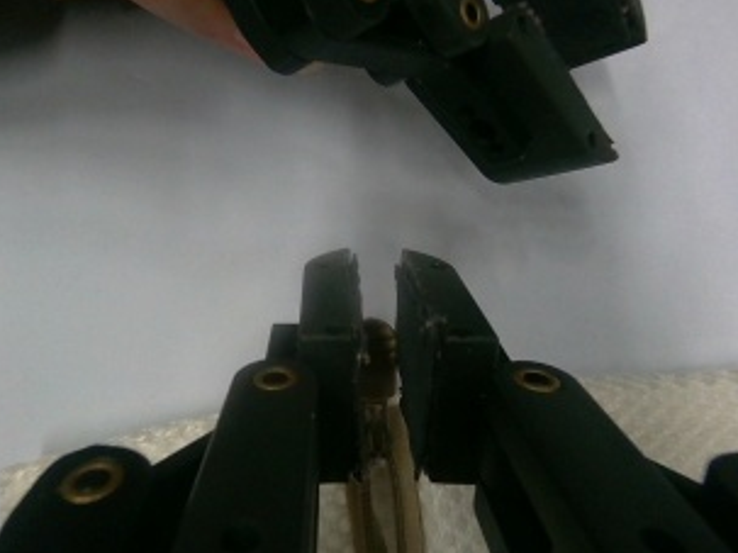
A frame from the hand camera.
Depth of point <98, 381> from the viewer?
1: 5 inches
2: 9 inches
1
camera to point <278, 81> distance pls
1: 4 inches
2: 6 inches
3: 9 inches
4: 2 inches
2
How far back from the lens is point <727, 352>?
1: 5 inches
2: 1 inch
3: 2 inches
1
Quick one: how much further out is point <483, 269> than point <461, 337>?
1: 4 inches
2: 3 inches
2
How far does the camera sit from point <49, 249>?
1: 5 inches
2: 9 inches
1
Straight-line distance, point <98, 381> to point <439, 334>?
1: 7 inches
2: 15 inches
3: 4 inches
3
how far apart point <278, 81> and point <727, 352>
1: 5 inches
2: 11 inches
1
